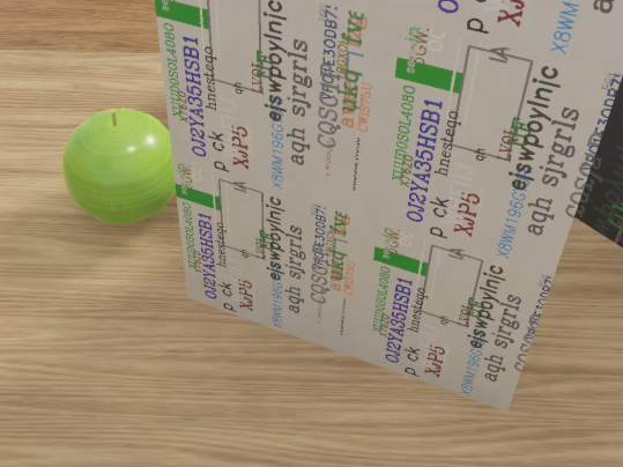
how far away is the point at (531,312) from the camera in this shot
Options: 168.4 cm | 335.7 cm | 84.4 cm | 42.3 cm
42.3 cm
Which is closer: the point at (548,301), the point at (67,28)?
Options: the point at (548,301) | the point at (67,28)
the point at (548,301)
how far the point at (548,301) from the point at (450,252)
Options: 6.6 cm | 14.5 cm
14.5 cm
